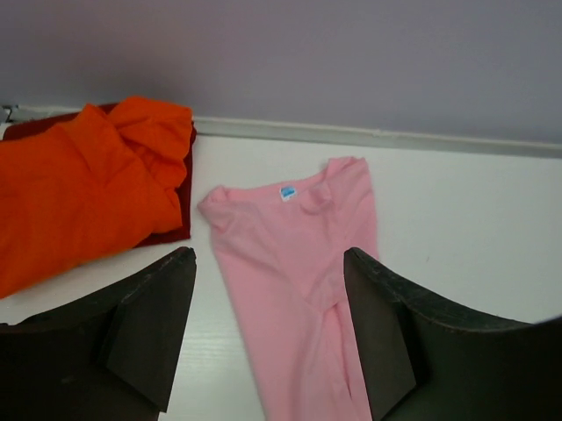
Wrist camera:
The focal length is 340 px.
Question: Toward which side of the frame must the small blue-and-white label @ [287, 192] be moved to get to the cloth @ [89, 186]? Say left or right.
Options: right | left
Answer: left

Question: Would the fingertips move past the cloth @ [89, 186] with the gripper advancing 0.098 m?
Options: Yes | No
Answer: No

